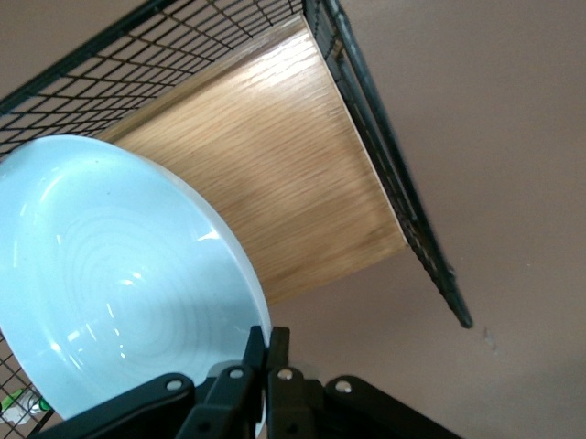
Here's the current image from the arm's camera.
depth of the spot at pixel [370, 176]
approx. 22.5 centimetres
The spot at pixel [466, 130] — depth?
approx. 35.7 centimetres
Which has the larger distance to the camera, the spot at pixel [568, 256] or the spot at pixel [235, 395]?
the spot at pixel [568, 256]
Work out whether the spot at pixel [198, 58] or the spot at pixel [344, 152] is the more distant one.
the spot at pixel [198, 58]
